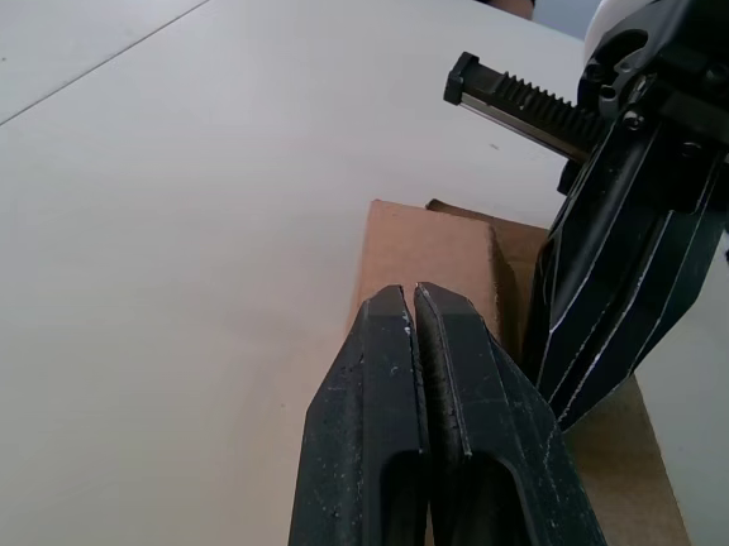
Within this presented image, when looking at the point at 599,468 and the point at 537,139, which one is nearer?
the point at 599,468

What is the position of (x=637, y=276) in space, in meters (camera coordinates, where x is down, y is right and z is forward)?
(0.001, 0.053, 0.096)

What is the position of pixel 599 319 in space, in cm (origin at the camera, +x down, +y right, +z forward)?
(0.9, 4.5, 9.6)

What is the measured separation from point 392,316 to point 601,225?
0.06 metres

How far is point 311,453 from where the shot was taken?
6.2cm

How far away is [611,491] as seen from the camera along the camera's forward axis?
0.314ft

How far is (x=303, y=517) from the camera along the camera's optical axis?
0.06 m

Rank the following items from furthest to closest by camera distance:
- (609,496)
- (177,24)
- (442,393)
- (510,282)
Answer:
(177,24)
(510,282)
(609,496)
(442,393)

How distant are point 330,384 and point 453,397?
1.7 cm

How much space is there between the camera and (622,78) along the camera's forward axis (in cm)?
11.5

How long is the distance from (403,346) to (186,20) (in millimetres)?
368

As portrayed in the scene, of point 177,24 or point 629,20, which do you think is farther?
point 177,24

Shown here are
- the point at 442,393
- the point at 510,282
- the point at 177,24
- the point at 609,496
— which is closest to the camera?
the point at 442,393

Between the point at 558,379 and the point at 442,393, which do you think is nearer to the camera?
the point at 442,393

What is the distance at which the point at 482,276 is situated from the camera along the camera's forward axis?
12.6 cm

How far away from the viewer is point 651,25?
4.30 inches

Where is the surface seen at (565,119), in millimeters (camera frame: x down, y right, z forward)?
(-43, 56, 137)

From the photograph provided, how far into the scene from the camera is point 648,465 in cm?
10.1

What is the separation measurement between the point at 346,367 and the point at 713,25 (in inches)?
3.96

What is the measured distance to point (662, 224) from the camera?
102 millimetres

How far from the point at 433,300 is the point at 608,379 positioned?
3.9cm

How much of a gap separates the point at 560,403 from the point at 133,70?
302mm

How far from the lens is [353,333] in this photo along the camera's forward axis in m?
0.08
